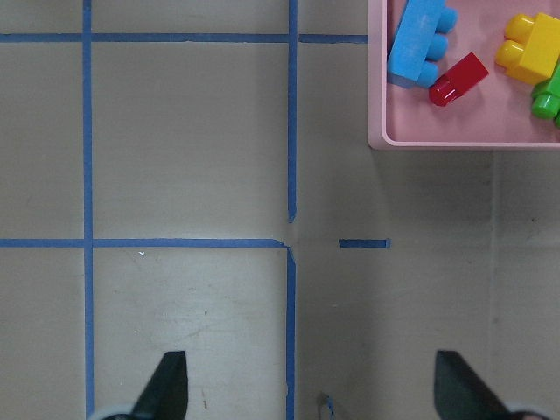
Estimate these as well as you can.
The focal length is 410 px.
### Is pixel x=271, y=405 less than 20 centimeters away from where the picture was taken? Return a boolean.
False

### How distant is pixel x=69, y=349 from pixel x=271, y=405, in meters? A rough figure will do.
Straight line: 0.25 meters.

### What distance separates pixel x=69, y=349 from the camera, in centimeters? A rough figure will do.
Close to 48 centimeters.

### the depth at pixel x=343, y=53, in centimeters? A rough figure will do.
47 centimeters from the camera.

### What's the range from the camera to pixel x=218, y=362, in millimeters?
I'd say 484 millimeters.

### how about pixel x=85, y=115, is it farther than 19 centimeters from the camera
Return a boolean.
True

